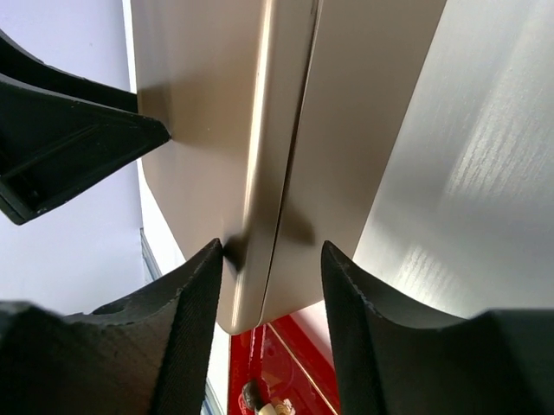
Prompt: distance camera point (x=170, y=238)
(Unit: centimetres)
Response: Looks like 54.1 centimetres.

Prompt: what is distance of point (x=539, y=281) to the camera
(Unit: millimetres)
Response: 103 millimetres or so.

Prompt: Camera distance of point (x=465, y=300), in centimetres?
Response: About 12.5 centimetres.

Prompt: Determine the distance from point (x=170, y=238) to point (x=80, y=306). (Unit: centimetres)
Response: My estimate is 46.1 centimetres.

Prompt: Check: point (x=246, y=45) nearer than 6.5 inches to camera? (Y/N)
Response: Y

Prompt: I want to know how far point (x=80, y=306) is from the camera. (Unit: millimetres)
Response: Roughly 821 millimetres.

